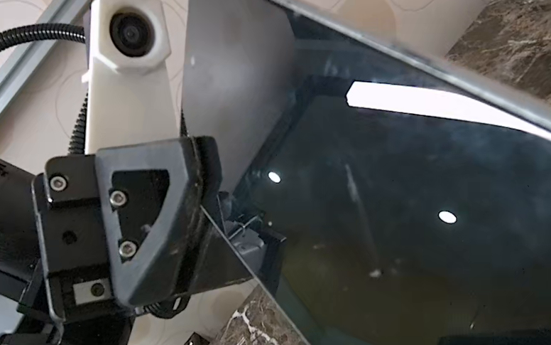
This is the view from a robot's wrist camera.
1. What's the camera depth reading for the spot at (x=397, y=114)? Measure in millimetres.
91mm
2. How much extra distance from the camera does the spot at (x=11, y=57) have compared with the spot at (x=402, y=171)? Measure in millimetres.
508mm
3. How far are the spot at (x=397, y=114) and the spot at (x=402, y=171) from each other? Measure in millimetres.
10mm
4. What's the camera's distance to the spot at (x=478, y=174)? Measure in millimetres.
77mm
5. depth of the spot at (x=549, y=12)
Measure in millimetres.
577mm
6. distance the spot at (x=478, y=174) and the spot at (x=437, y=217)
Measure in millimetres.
12mm
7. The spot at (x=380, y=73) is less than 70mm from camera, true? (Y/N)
N
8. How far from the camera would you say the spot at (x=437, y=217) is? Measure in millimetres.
85mm
